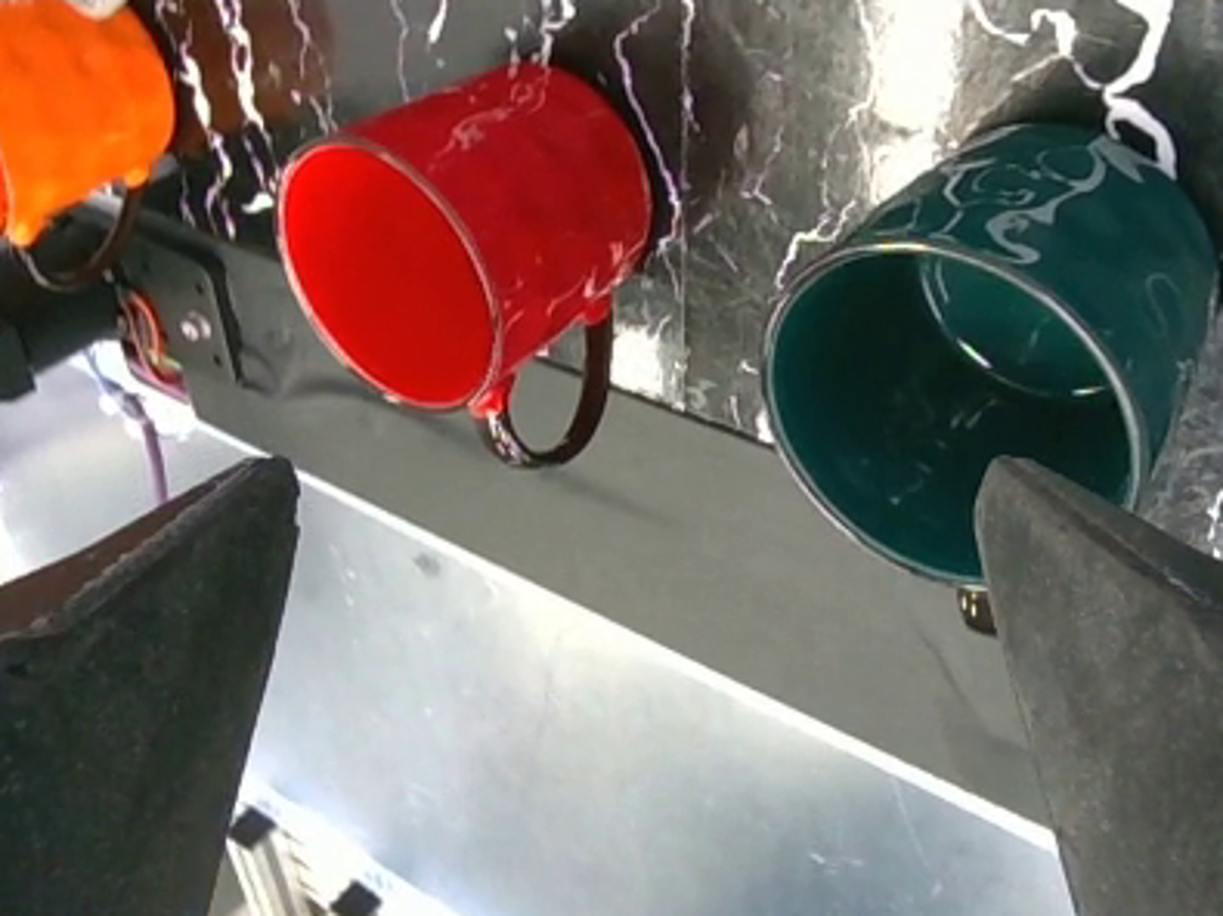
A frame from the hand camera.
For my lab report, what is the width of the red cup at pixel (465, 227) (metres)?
0.105 metres.
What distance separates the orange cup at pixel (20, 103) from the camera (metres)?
0.460 metres.
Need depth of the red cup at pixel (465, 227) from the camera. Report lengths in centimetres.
32.5 centimetres.
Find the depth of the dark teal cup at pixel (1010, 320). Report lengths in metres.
0.334 metres.
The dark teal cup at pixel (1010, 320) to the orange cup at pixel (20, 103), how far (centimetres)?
37.2 centimetres.
